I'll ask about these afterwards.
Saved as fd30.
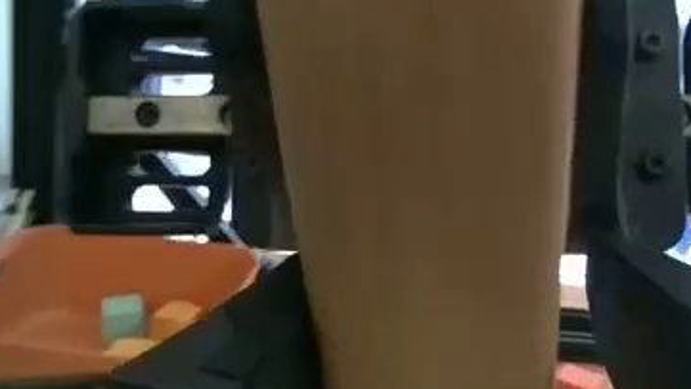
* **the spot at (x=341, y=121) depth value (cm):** 7
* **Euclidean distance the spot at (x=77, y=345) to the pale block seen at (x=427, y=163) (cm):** 53
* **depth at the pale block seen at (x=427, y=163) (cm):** 7
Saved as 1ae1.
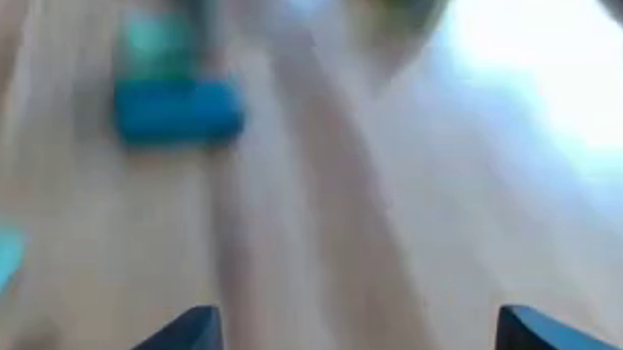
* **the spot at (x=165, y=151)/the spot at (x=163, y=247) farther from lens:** spot at (x=165, y=151)
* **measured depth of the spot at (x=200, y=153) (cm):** 31
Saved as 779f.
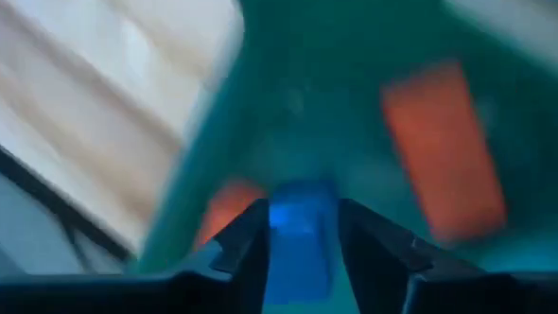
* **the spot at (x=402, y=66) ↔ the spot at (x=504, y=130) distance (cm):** 5
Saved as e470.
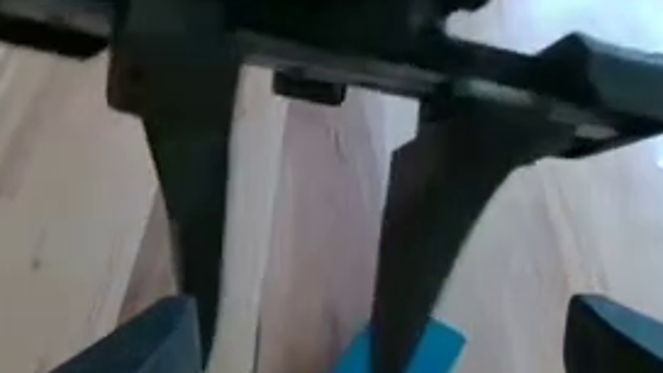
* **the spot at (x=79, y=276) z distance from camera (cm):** 26
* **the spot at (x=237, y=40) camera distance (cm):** 18
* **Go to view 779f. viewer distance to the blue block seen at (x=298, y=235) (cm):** 11
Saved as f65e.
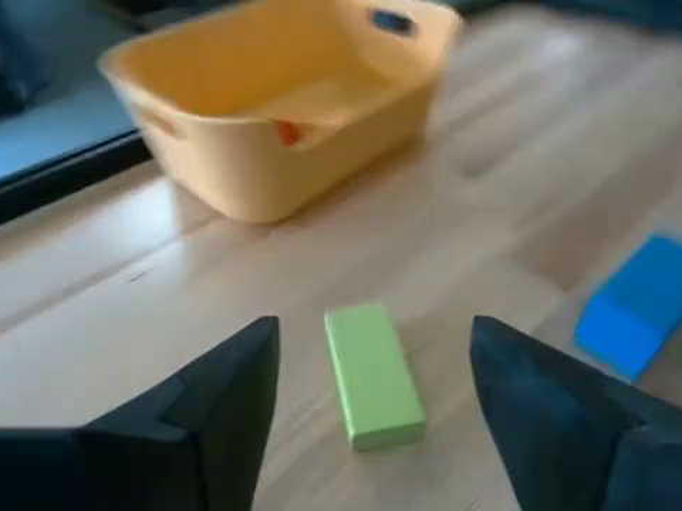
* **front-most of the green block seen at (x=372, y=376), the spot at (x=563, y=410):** spot at (x=563, y=410)
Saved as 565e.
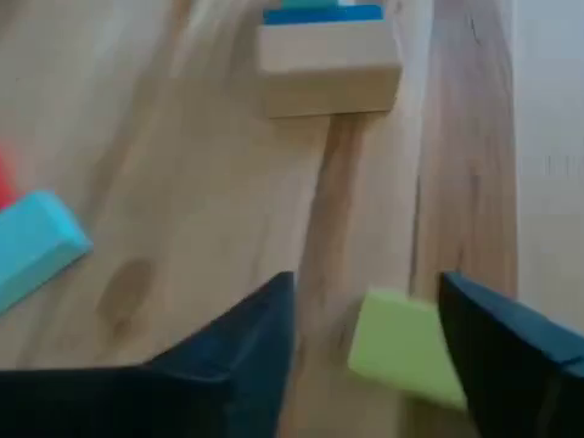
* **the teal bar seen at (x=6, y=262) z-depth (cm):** 16
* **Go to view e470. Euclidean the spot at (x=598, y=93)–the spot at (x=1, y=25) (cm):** 15
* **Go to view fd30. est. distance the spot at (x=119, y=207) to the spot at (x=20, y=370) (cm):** 35
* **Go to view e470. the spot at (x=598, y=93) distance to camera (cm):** 20
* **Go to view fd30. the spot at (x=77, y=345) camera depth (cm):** 54
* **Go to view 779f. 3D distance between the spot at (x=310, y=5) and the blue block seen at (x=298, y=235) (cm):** 10
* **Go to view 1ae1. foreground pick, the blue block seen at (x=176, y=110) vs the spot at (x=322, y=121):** blue block seen at (x=176, y=110)
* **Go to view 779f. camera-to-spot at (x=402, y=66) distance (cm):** 14
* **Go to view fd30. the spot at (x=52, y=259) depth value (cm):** 55
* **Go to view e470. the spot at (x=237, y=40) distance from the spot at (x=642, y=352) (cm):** 12
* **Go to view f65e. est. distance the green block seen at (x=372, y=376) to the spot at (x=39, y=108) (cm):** 282
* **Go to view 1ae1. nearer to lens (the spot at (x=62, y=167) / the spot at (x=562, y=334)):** spot at (x=562, y=334)
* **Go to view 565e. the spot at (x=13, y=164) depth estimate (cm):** 19
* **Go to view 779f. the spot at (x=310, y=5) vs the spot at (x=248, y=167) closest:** spot at (x=310, y=5)
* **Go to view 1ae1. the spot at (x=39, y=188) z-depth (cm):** 27
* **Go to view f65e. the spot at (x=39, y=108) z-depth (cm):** 238
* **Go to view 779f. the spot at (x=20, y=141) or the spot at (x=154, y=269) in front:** spot at (x=154, y=269)
